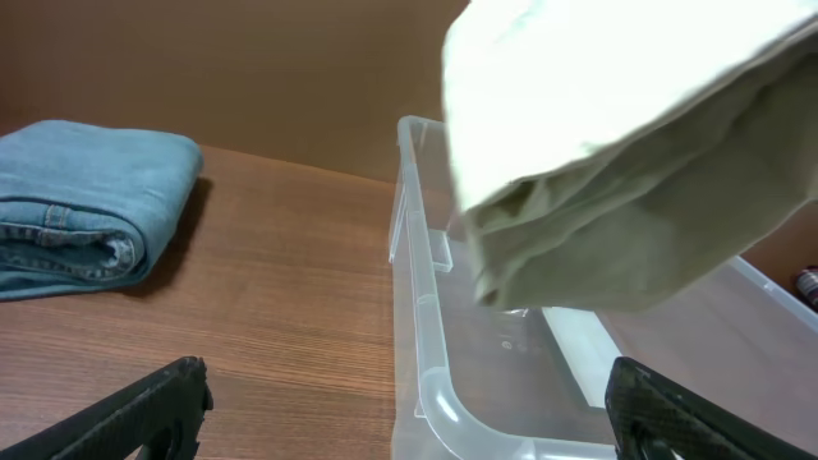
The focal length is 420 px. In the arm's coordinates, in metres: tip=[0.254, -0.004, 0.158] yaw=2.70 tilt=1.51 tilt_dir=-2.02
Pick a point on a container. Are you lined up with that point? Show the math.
Container: pixel (501, 372)
Spot straight below the gripper: below the image
Error right in the image ≈ 0.119 m
Error up in the image ≈ 0.175 m
Image right, in the arm's axes = (cos(yaw), sin(yaw)) = (cos(2.70), sin(2.70)) = (-0.904, 0.427)
Image up, in the arm's axes = (-sin(yaw), cos(yaw)) = (-0.427, -0.904)
Move = error right × image right + error up × image up = 0.119 × (-0.904, 0.427) + 0.175 × (-0.427, -0.904) = (-0.182, -0.107) m
Goal = tip + move = (0.254, -0.004) + (-0.182, -0.107) = (0.072, -0.111) m
Distance to move = √((-0.182)² + (-0.107)²) = 0.211 m
Lined up (within 0.02 m)? 0.211 ≥ 0.02, so no
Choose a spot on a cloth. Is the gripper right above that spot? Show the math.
Cloth: pixel (95, 180)
Spot straight below the gripper: below the image
Error right in the image ≈ -0.254 m
Error up in the image ≈ 0.267 m
Image right, in the arm's axes = (cos(yaw), sin(yaw)) = (cos(2.70), sin(2.70)) = (-0.904, 0.427)
Image up, in the arm's axes = (-sin(yaw), cos(yaw)) = (-0.427, -0.904)
Move = error right × image right + error up × image up = -0.254 × (-0.904, 0.427) + 0.267 × (-0.427, -0.904) = (0.116, -0.350) m
Goal = tip + move = (0.254, -0.004) + (0.116, -0.350) = (0.370, -0.354) m
Distance to move = √(0.116² + (-0.350)²) = 0.369 m
Lined up (within 0.02 m)? 0.369 ≥ 0.02, so no
